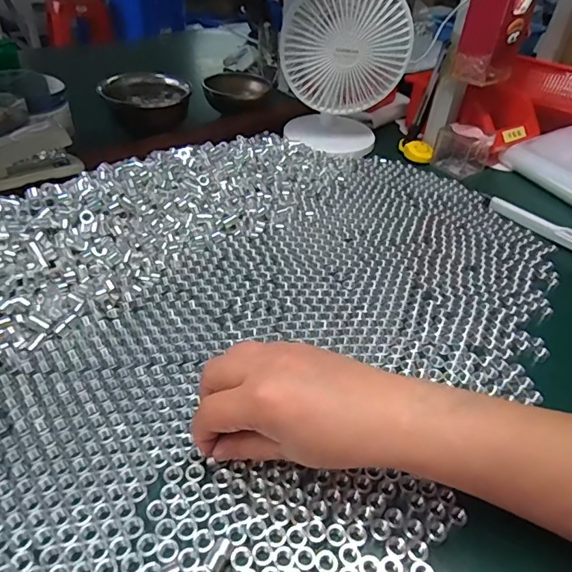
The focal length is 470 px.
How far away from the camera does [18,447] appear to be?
0.302 m

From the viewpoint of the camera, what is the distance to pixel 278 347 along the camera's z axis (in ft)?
0.933

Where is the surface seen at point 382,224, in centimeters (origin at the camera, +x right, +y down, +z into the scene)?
(10.9, -7.0, 52.9)

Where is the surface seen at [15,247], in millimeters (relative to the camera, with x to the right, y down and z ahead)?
(-233, -33, 401)

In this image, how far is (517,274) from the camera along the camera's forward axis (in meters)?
0.469

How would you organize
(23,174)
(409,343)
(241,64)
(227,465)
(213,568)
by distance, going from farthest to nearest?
(241,64) → (23,174) → (409,343) → (227,465) → (213,568)

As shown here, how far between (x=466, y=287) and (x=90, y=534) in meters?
0.368

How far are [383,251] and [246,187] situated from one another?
18.1 centimetres

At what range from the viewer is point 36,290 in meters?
0.392

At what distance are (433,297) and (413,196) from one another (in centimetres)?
19.4

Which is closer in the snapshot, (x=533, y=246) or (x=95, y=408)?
(x=95, y=408)

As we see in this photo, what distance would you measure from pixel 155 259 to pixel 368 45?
387mm

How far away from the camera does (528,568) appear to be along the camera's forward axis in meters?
0.269

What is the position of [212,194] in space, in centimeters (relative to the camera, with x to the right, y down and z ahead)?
(-8.2, -10.2, 52.0)

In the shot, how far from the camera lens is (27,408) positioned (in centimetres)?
32.4

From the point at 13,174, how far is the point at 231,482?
1.359ft

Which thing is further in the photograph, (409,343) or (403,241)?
(403,241)

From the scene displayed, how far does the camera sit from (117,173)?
477mm

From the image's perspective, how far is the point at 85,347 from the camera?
368 millimetres

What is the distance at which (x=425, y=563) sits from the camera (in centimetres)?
26.3

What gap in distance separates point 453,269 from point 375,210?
0.127 meters

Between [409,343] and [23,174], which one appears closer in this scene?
[409,343]

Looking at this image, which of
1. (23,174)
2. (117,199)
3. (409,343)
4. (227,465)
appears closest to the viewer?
(227,465)
